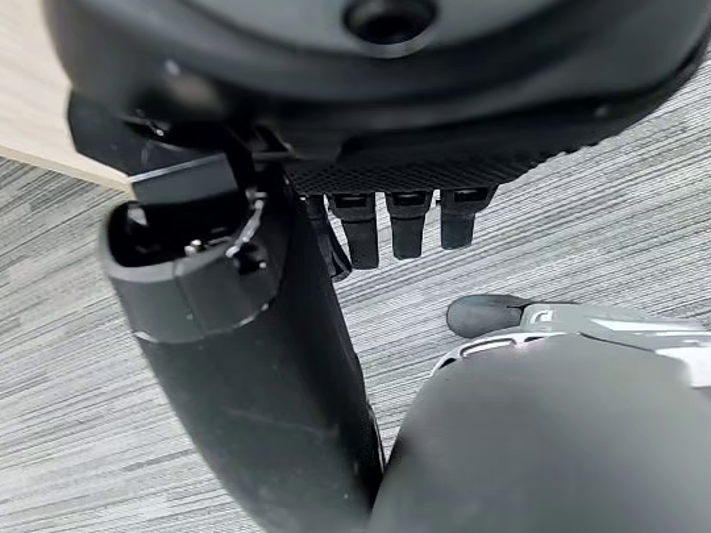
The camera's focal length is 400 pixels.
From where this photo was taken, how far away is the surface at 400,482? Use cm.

9.2 cm

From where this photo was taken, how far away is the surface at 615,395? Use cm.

10.1 cm

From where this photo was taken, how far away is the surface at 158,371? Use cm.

6.4 cm

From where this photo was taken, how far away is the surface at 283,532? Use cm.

8.9 cm

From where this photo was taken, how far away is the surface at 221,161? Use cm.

5.4 cm

